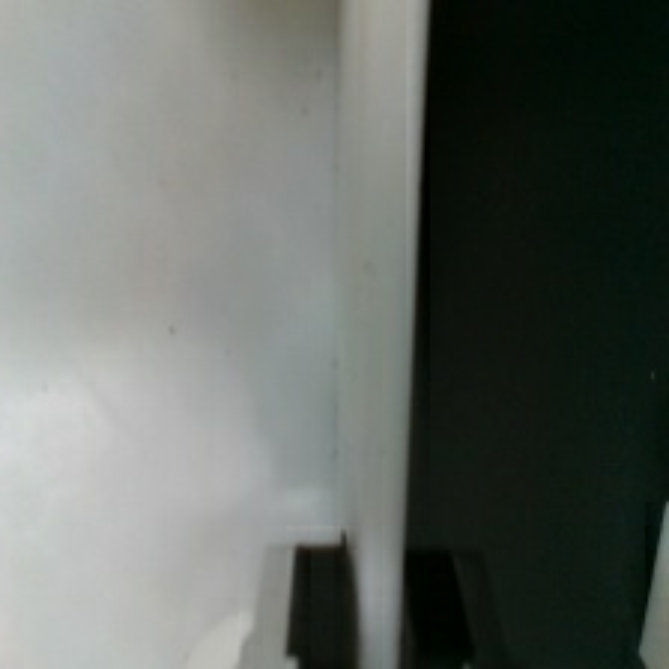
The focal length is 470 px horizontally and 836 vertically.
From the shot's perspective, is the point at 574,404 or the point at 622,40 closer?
the point at 622,40

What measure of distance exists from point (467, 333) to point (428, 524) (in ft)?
0.104

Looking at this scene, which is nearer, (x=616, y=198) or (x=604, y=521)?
(x=616, y=198)

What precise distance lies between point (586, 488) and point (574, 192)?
4.9 centimetres

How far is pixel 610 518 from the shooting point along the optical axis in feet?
0.414

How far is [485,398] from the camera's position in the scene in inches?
4.74

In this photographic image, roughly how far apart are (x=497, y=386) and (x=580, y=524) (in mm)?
36

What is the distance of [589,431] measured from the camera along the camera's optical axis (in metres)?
0.120

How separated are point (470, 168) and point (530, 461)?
0.050 metres

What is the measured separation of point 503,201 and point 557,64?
0.019 metres

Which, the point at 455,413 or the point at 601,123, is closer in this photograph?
the point at 601,123

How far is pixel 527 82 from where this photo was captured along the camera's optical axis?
98mm

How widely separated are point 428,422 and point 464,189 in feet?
0.112

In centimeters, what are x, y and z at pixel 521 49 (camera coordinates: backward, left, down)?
(-9.6, -3.7, -3.2)

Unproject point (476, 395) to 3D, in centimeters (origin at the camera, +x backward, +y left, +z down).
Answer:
(-12.0, -3.5, 1.0)

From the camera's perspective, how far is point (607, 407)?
11.8cm

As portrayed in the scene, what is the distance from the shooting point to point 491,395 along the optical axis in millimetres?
120

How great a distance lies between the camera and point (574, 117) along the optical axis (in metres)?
0.099

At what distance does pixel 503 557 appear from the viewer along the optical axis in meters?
0.132

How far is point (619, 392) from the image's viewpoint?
0.383ft

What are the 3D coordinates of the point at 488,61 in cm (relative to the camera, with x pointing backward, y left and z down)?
(-9.9, -3.1, -3.2)
